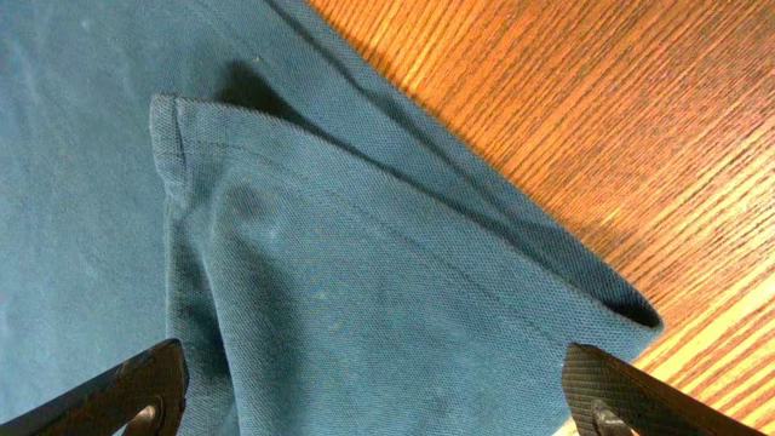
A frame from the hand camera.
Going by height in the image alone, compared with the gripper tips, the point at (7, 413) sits lower.
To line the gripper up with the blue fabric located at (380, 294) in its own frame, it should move 1mm left and 21mm down.
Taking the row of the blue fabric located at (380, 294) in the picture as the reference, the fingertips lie below it.
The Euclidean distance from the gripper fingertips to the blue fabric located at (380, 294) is 60mm.
